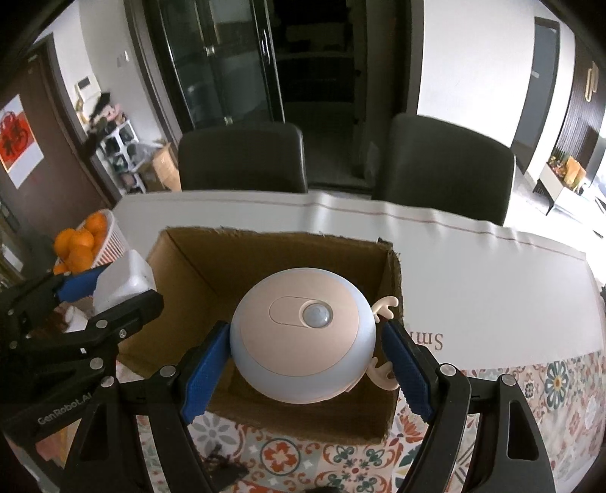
Report the depth value at the adapter at (121, 281). Roughly is fine. Tell me briefly. Answer: 110 mm from the camera.
What is the depth value of the box at (212, 266)? Roughly is fine. Tell me briefly. Answer: Roughly 258 mm.
Need to know if the patterned cloth at (288, 451) is further from the camera than the white table at (474, 273). Answer: No
Judge whether the point at (247, 430) lies more than 450 mm away from the camera. Answer: No
The point at (475, 255) nearer to the lens than the point at (350, 71)? Answer: Yes
what depth is the point at (497, 347) at
Roughly is fine. Answer in a sentence. Answer: I'd say 246 mm.
Tell me the distance from the viewpoint to the point at (379, 115). Roughly is fine. Tell me briefly. Answer: Depth: 1145 mm.
